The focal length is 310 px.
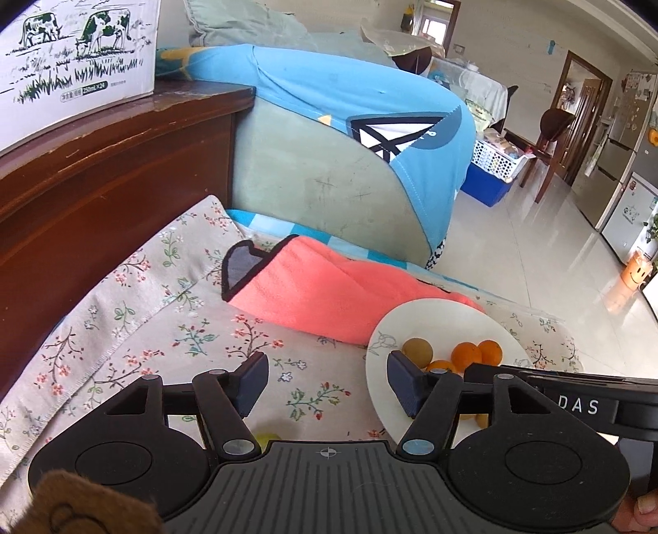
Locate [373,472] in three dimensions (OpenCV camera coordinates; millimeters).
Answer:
(9, 38, 54)

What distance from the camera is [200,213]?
0.35 meters

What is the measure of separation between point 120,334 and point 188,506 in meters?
0.26

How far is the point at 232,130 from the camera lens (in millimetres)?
379

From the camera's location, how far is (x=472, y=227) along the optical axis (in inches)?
52.23

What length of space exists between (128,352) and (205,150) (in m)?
0.25

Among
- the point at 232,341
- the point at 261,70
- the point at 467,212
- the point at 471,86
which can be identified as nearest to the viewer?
the point at 232,341

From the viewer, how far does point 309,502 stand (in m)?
0.05

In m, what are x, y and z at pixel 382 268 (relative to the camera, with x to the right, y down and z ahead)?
(0.060, -0.018, 0.348)

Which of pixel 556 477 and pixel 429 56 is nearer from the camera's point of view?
pixel 556 477

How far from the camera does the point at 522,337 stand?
1.140 ft

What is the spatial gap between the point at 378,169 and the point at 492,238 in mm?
1179

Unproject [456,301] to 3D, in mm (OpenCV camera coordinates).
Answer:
(151, 20, 345)

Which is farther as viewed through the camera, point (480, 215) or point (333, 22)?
point (480, 215)

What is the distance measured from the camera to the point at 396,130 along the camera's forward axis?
1.067 feet

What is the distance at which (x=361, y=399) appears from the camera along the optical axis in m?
0.25

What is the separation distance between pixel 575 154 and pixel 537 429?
199.50 inches

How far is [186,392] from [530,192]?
9.343ft

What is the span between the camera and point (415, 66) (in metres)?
1.58

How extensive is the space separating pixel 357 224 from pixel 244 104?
0.23 meters

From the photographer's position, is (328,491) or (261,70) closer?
(328,491)

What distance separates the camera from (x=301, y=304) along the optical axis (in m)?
0.29

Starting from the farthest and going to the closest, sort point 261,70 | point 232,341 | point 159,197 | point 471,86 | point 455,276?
1. point 471,86
2. point 455,276
3. point 261,70
4. point 159,197
5. point 232,341
